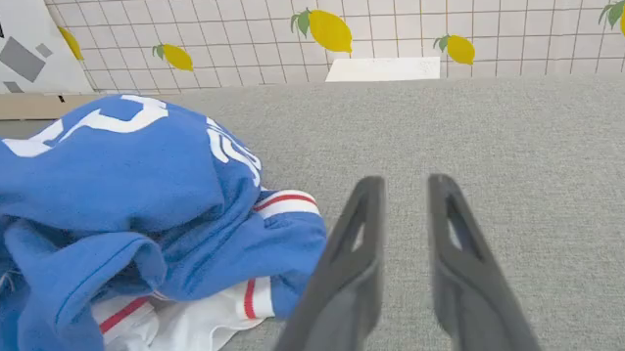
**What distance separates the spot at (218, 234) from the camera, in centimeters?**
Roughly 25.5 cm from the viewpoint.

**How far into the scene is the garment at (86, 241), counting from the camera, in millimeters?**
Approximately 217 mm.

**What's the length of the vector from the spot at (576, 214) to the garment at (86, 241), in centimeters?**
25.2 cm

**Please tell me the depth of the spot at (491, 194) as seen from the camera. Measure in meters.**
Roughly 0.290 m from the viewpoint.

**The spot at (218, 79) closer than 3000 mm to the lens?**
Yes.

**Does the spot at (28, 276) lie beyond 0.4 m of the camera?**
No.

